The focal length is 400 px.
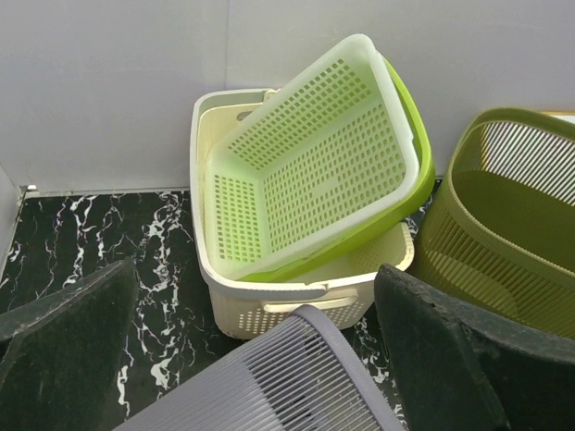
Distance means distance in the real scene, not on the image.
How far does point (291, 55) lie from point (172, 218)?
1.150ft

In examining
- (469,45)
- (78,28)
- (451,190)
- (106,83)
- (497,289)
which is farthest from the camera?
(469,45)

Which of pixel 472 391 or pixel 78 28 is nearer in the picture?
pixel 472 391

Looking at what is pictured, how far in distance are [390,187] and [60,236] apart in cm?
55.5

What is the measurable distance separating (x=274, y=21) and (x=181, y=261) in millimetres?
408

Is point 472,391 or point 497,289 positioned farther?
point 497,289

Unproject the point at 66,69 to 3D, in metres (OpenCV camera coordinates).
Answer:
(-0.334, -0.221, 0.581)

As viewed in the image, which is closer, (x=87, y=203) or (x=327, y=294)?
(x=327, y=294)

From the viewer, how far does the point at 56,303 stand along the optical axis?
94 mm

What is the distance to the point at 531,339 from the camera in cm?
8.3

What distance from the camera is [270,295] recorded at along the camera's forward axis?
44.4cm

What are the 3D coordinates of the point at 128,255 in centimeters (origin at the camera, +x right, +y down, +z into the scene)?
(-27.2, 6.9, 66.5)

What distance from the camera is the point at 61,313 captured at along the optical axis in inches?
3.51

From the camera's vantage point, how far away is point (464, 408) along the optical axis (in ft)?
0.30

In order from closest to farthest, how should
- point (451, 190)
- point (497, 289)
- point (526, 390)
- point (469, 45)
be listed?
point (526, 390)
point (451, 190)
point (497, 289)
point (469, 45)

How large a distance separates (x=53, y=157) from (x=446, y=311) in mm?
762

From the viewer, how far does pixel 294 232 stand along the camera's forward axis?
2.151 ft

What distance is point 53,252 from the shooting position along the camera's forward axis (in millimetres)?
651

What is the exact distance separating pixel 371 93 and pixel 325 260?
23.3 centimetres

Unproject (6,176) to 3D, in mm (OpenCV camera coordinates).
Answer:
(-520, -73, 702)

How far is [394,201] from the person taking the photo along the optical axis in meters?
0.45

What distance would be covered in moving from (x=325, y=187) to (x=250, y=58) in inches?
9.27

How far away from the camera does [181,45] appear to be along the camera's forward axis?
1.942 feet
